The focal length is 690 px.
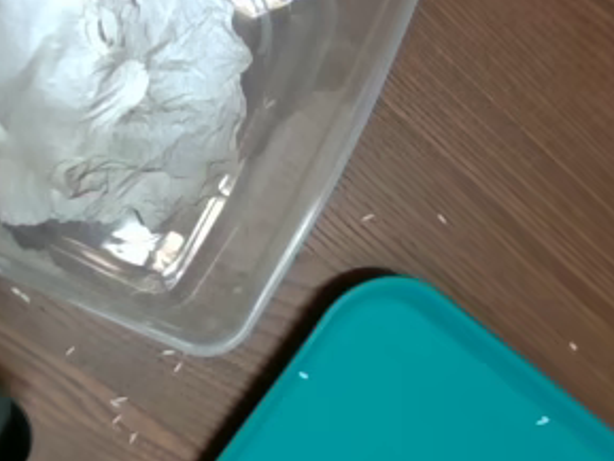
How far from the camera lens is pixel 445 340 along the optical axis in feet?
1.365

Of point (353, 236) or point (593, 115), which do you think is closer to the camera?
point (353, 236)

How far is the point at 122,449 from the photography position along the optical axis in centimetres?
35.3

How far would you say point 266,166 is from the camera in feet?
1.133

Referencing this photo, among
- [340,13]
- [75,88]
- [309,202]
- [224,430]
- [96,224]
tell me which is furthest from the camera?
[224,430]

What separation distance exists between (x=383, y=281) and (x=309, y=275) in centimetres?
4.0

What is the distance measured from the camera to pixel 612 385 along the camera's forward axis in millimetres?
472

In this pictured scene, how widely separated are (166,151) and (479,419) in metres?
0.253

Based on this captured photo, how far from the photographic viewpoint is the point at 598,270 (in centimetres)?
45.7

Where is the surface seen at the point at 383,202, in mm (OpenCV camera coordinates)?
(41, -15, 395)

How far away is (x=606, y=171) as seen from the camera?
17.70 inches

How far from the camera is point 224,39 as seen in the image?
331 mm

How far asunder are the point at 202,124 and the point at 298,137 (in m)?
0.046

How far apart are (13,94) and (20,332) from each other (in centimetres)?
11.7

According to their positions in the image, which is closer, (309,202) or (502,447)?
(309,202)

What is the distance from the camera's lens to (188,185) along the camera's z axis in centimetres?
33.7

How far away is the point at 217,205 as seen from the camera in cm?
34.9

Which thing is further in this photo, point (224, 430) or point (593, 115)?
point (593, 115)

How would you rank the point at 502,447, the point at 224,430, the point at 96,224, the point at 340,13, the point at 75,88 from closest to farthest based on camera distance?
the point at 75,88, the point at 96,224, the point at 340,13, the point at 224,430, the point at 502,447

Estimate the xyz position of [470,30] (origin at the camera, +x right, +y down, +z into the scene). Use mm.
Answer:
(89, -110, 404)

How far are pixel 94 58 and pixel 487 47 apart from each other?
0.223 m

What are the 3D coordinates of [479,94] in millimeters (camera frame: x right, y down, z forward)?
(95, -76, 410)

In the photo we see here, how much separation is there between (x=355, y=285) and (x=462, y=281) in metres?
0.069
